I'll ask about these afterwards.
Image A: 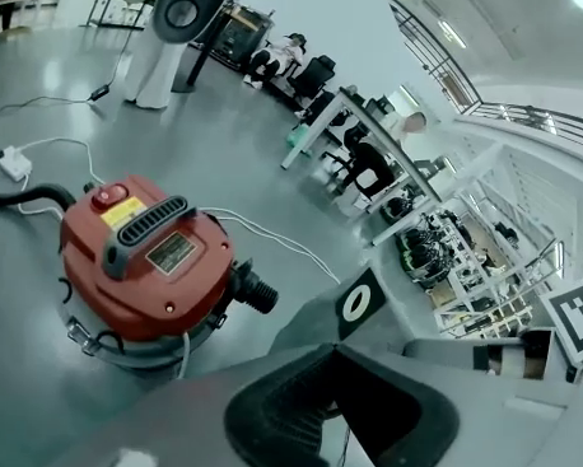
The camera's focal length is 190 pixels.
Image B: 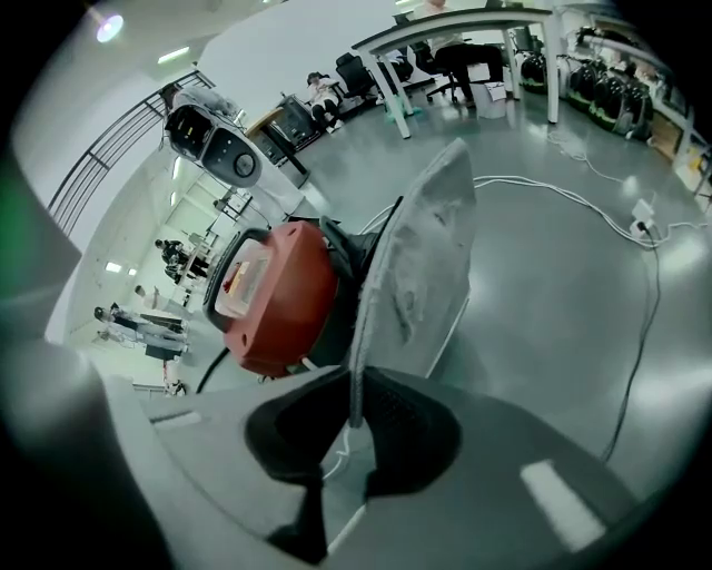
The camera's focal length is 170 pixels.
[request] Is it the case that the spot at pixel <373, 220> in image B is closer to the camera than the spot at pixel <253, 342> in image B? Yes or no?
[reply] no
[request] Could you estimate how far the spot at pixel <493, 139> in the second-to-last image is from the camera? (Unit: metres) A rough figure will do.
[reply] 2.3 m
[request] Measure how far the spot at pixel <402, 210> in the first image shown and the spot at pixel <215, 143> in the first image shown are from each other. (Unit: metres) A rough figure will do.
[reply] 2.4 m
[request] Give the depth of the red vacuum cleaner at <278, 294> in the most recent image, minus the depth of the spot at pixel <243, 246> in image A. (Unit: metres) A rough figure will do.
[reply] -0.7 m
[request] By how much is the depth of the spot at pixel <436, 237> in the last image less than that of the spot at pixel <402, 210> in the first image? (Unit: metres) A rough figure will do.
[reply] 2.3 m
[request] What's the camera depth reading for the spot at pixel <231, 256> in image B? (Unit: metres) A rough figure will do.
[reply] 0.2 m
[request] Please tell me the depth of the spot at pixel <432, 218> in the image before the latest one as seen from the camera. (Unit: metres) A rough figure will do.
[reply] 2.6 m
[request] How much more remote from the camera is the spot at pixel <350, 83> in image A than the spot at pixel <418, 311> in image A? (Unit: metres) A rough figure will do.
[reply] 1.5 m
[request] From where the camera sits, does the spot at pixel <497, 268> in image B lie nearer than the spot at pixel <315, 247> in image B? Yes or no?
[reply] no
